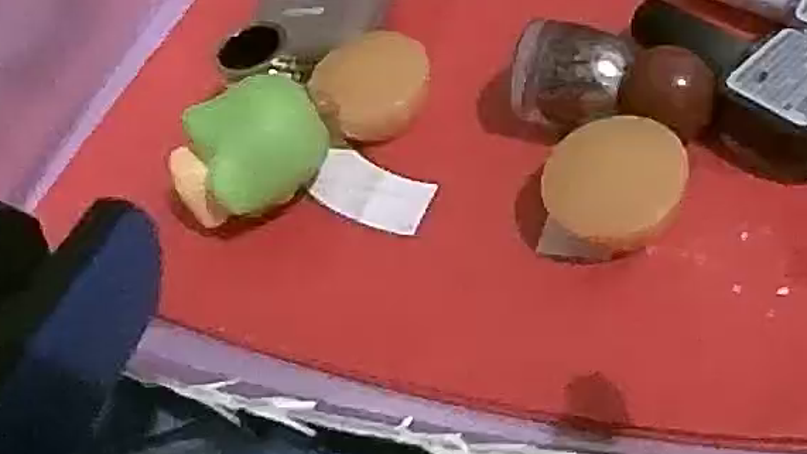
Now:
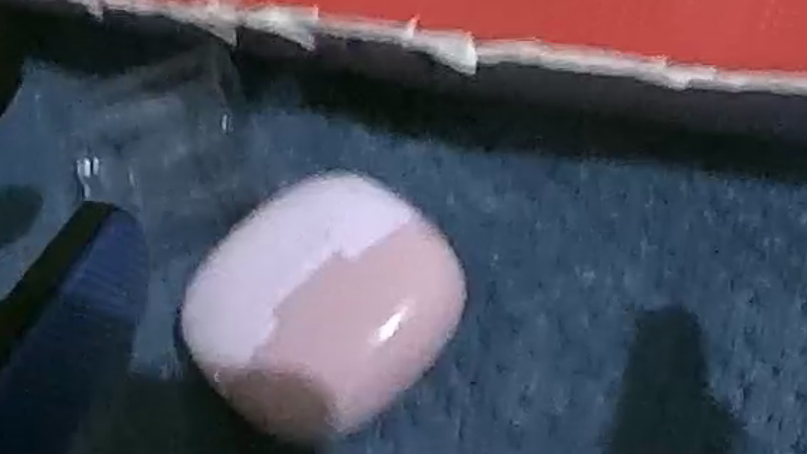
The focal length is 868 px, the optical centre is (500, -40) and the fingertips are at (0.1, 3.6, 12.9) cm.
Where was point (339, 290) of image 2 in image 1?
out of view
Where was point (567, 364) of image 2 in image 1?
out of view
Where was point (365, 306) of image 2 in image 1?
out of view
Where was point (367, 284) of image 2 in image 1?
out of view
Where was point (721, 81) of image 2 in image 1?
out of view
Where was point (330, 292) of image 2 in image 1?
out of view
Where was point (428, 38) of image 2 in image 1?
[422, 437]
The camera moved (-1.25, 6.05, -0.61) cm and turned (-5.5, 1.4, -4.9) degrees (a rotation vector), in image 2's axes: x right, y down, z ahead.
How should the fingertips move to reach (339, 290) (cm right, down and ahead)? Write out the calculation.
Same point in image 1: out of view, so can't triangulate
Depth by eye ≈ 14.0 cm
Right of the camera ≈ -2.8 cm
Down from the camera ≈ 5.7 cm
Offset = (right, down, depth) − fingertips = (-2.8, 5.7, 14.0) − (0.1, 3.6, 12.9) = (-2.9, 2.1, 1.1) cm
Is that point where the fingertips would close? no
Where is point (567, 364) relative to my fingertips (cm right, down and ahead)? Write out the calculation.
Same point in image 1: out of view, so can't triangulate
Depth by eye ≈ 14.8 cm
Right of the camera ≈ 1.2 cm
Down from the camera ≈ 7.5 cm
Offset = (right, down, depth) − fingertips = (1.2, 7.5, 14.8) − (0.1, 3.6, 12.9) = (1.1, 3.9, 1.9) cm
Is that point where the fingertips would close? no
